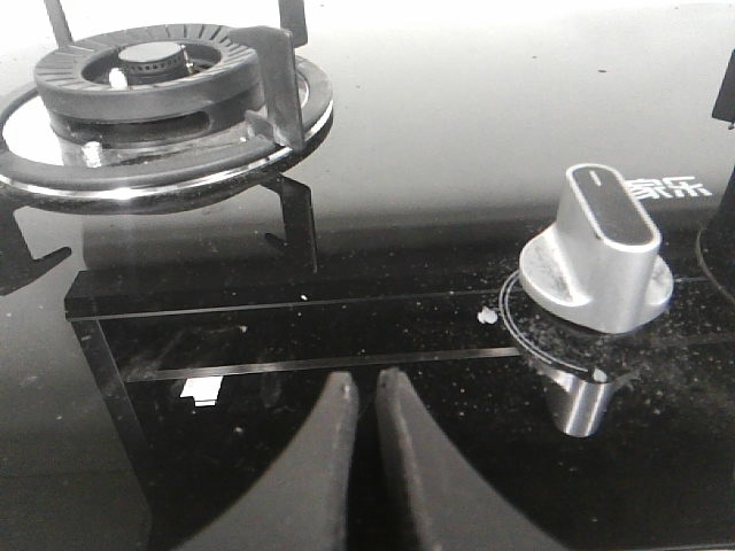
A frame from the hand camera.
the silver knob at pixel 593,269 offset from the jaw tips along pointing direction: 3.9 centimeters
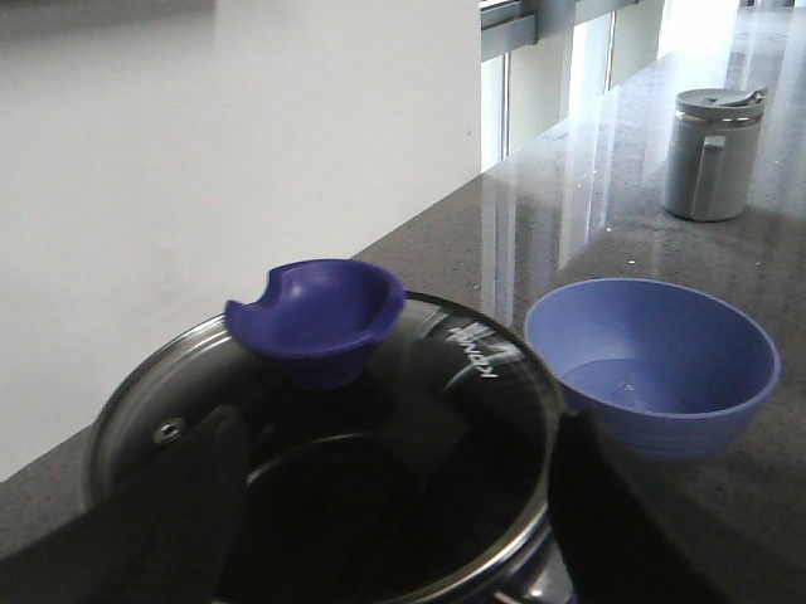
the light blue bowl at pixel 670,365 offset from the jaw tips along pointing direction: 29.1 centimeters
